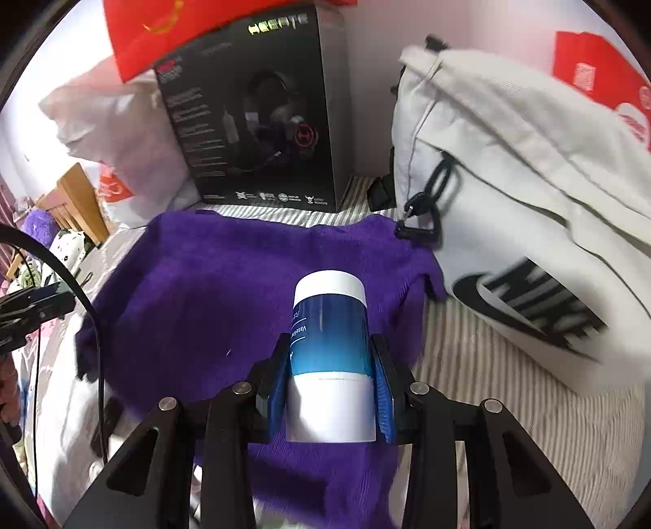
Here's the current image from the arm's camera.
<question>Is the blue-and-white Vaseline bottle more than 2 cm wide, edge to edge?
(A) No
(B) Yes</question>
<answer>B</answer>
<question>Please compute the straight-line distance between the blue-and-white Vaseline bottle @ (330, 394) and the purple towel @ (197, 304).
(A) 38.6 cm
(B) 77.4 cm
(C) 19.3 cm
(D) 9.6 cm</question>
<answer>C</answer>
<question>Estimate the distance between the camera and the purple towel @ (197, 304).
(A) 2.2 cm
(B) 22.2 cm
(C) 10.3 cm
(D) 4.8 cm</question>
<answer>B</answer>
